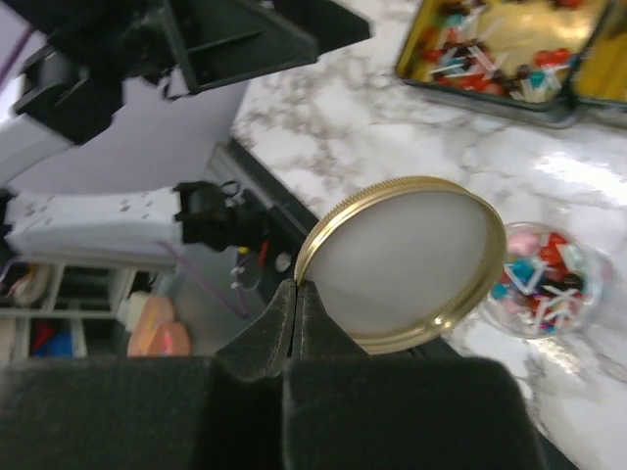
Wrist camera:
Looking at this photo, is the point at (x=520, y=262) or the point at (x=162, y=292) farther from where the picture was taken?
point at (x=162, y=292)

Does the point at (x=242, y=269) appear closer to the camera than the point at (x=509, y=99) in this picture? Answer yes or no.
No.

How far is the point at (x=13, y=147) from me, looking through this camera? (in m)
0.339

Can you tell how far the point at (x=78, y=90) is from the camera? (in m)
0.304

